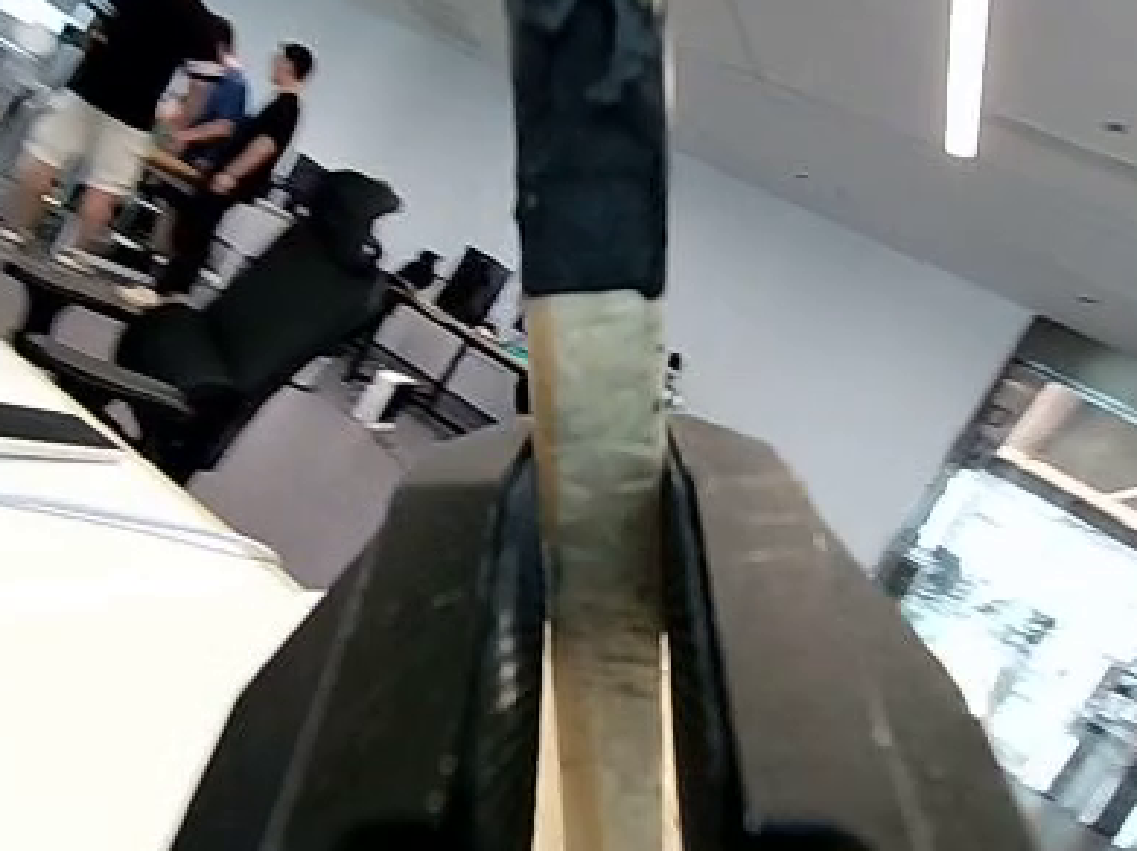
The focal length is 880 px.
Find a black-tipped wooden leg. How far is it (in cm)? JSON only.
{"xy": [593, 115], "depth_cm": 7.1}
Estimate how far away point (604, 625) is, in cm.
8.5
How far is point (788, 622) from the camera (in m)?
0.062
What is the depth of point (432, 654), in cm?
6.1
